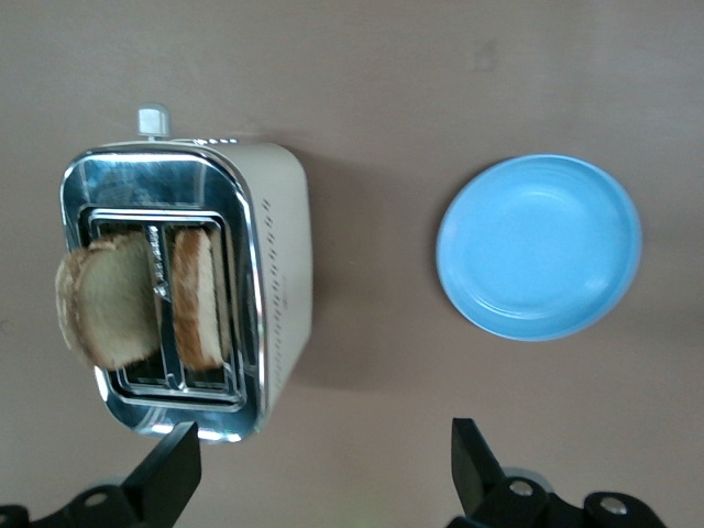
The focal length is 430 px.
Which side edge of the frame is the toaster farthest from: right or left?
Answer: Right
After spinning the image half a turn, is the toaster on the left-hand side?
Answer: No
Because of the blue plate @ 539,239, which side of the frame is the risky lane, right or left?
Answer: Right
